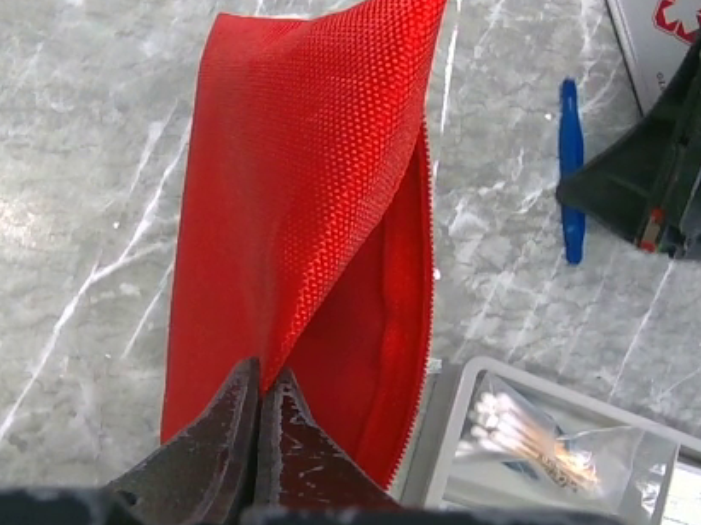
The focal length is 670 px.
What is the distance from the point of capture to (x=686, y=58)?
0.310 m

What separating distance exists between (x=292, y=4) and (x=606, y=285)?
0.242m

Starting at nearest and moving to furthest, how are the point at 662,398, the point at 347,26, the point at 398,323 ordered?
1. the point at 347,26
2. the point at 398,323
3. the point at 662,398

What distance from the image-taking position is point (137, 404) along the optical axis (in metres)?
0.287

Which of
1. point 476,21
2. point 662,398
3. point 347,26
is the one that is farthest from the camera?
point 662,398

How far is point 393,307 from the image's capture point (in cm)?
18.6

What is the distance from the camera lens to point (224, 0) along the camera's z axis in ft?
1.053

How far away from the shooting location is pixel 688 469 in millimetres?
393

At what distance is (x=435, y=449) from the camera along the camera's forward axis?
31.9 centimetres

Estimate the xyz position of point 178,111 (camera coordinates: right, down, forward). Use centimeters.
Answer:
(-8.0, -7.0, 30.6)

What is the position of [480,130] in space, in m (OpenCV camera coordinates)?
(0.071, -0.072, 0.379)

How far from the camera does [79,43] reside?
0.289 m

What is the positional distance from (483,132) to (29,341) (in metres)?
0.258

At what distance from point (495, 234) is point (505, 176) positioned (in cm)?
3.4

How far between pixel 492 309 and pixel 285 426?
0.285 meters

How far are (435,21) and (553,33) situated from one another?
313 mm

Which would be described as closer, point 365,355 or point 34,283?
point 365,355

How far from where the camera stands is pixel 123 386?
28.5 centimetres

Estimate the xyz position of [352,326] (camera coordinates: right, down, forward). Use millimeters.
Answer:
(0, 18, 190)

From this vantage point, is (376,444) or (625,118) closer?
(376,444)

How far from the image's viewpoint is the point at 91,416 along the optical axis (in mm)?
278

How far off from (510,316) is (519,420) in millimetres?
62

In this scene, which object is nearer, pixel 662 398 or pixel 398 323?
pixel 398 323
